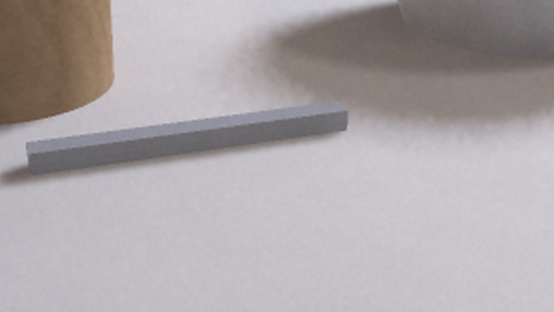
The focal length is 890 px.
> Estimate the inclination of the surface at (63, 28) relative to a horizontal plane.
89 degrees.
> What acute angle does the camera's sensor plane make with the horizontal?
65 degrees.
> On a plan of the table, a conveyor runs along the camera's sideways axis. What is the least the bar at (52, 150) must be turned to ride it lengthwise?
21 degrees.
